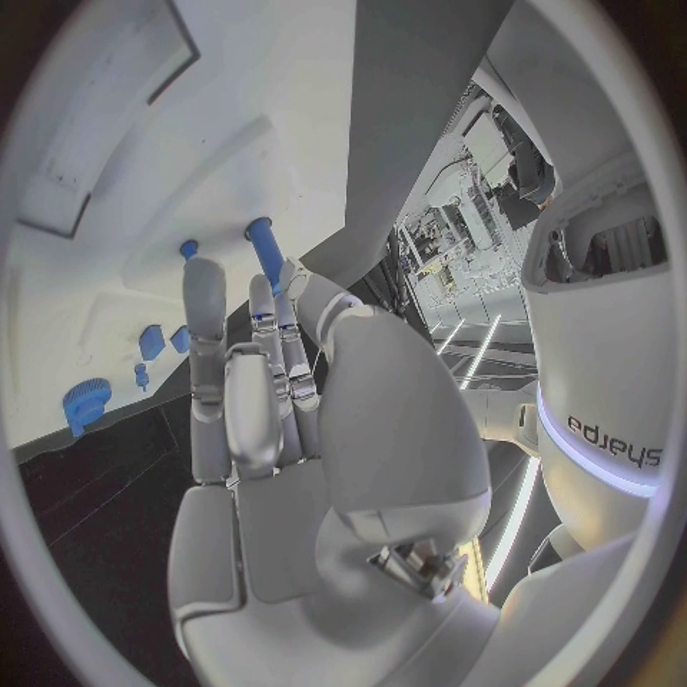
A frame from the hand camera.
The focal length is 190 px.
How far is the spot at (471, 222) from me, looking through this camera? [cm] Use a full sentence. The camera sees the spot at (471, 222) at a depth of 219.4 cm.
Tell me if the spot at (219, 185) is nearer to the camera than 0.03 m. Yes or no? no
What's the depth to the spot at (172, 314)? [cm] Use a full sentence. From the lens, the spot at (172, 314) is about 13.0 cm away.
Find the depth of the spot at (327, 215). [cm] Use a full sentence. The z-distance from the camera to the spot at (327, 215) is 18.0 cm.
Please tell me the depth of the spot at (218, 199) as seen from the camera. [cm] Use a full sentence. The spot at (218, 199) lies at roughly 8.4 cm from the camera.
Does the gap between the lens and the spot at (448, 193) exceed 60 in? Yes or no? yes
